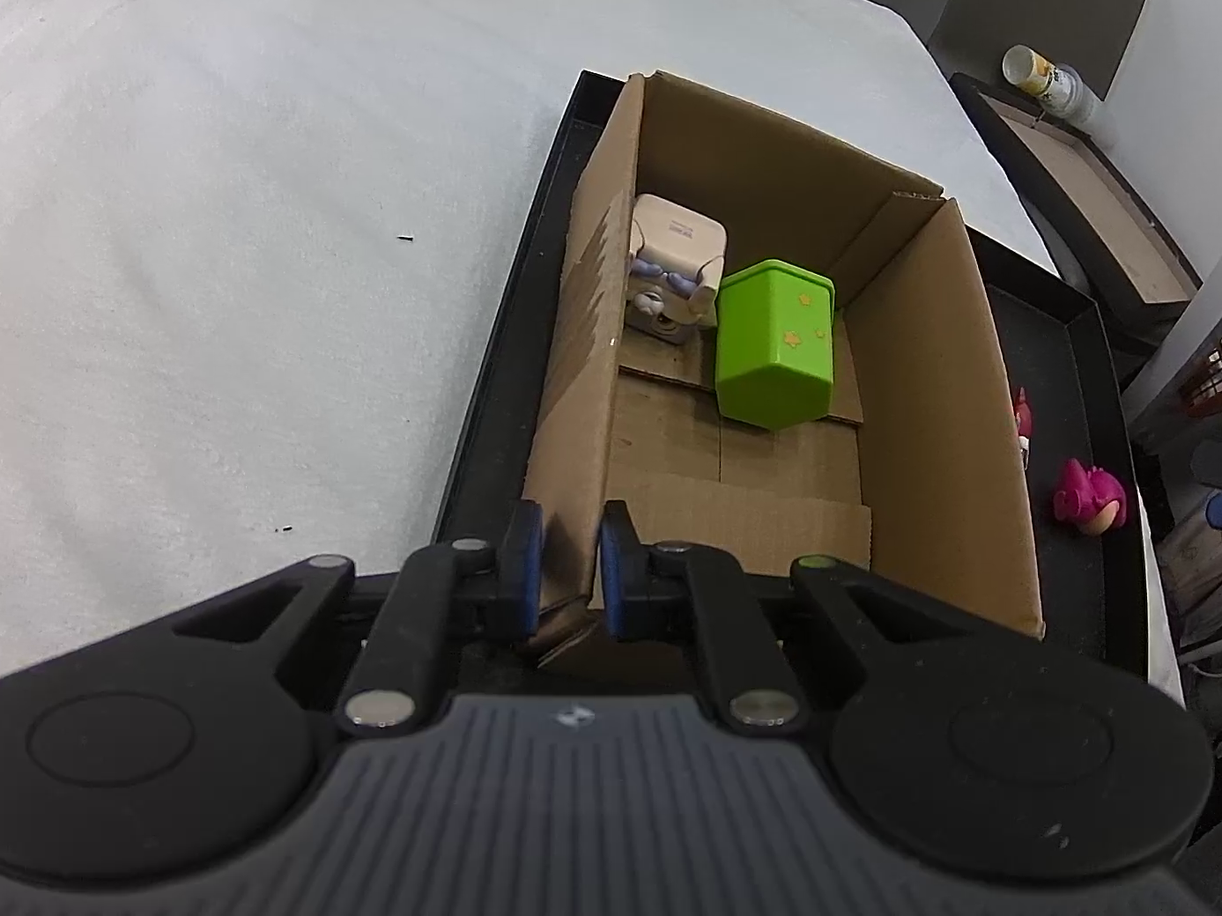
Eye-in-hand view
- right or left: to end up in the horizontal centre of the frame, which way does the cardboard box at (933, 335) move?
- Left
- Would the green tin at (773, 344) turn out too wide for fingers spreading to 10 cm?
- Nope
- Tell me the move, in the camera's own directions (left/right, up/down, forward/back), that brings the green tin at (773, 344) to where the cardboard box at (933, 335) is.
- Right by 7.0 cm, up by 0.4 cm, forward by 0.4 cm
